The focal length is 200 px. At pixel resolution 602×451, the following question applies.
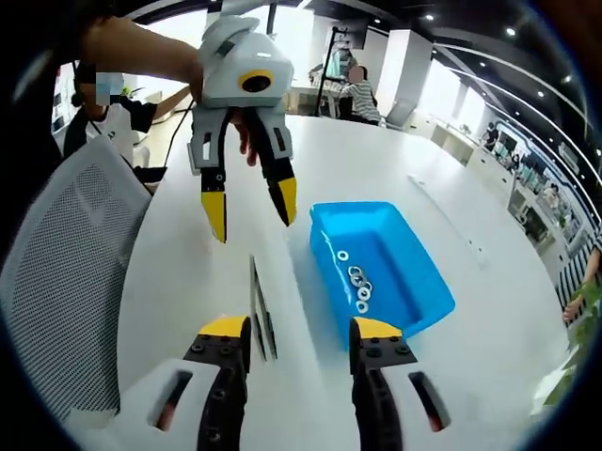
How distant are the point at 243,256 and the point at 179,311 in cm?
10.0

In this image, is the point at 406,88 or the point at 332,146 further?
the point at 406,88

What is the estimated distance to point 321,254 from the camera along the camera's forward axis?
0.693 ft

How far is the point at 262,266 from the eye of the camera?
222 mm

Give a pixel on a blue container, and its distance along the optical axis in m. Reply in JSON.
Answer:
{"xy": [401, 258], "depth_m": 0.234}

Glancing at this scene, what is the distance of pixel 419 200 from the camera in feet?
1.243

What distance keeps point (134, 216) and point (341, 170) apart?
411 millimetres

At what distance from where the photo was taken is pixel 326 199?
0.327 metres

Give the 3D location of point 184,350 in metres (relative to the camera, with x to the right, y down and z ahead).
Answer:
(-0.112, 0.115, 0.139)

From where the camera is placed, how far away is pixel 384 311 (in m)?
0.197

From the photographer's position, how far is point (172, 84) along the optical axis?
2584mm

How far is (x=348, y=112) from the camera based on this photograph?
1975 mm

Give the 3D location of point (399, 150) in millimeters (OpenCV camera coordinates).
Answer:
(332, -273, 588)

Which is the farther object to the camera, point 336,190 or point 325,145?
point 325,145

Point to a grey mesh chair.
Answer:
(66, 245)

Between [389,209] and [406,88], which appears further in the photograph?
[406,88]

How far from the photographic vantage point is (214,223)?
162 millimetres

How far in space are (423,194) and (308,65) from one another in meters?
3.650

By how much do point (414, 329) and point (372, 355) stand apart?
0.336 ft
